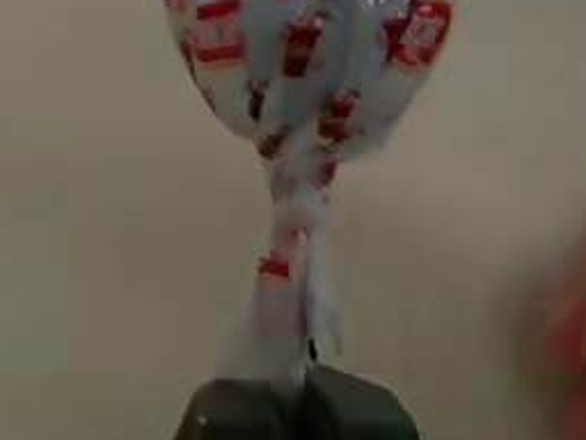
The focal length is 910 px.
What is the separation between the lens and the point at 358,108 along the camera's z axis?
0.347 ft

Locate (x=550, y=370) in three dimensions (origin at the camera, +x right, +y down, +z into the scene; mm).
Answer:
(66, 39, 237)

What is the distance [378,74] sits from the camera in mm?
105

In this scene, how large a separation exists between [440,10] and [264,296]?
0.039 metres

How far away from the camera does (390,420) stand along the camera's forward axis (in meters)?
0.076

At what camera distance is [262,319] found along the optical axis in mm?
98

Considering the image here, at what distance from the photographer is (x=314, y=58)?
10.4 centimetres

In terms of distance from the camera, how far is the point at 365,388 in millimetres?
84

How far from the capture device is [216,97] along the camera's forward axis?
0.109m

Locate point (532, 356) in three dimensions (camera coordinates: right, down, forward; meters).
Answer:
(0.063, 0.037, 0.245)

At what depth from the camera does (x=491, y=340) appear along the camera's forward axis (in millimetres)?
244

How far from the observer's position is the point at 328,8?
0.103 meters

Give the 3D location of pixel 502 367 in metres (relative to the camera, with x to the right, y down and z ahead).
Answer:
(0.054, 0.039, 0.240)
